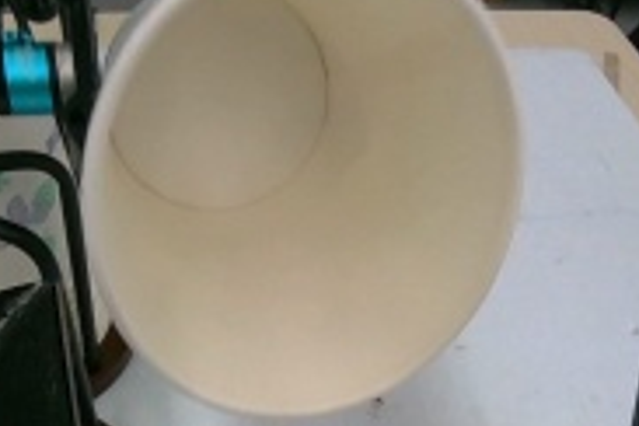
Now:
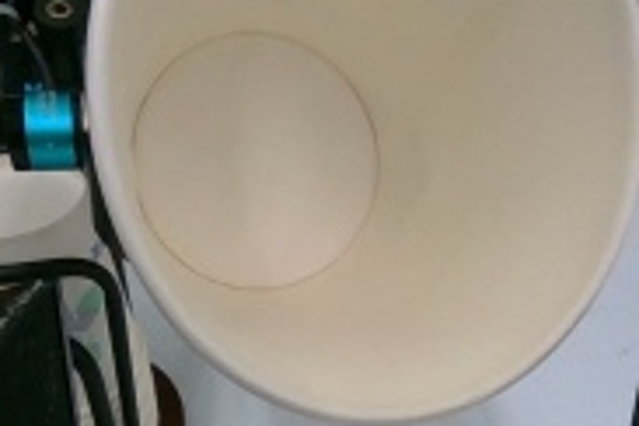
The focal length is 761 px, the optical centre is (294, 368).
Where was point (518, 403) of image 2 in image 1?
hidden
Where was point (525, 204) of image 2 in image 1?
[452, 121]
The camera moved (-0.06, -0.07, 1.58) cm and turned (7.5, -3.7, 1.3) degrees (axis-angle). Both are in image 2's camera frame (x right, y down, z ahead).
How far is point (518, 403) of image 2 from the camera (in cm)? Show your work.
Same point in image 1: hidden, so can't triangulate
Estimated depth ~ 37.6 cm
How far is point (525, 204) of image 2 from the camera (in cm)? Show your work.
Same point in image 1: (452, 121)
Lens distortion: small
Corrected for the turn = (452, 121) rotated by (-7.5, 3.7, -1.3) degrees = (493, 220)
Shift in x = 493 - 525 = -32 px
Pixels from centre = 493 - 294 = 199 px
Depth = (focal length * move right - pixels from centre * move ahead) / shift = (761 * (-0.06) - 199 * 1.58) / (-32) = (-45.66 - 314.42) / (-32) = -360.08 / (-32) = 11.3 cm
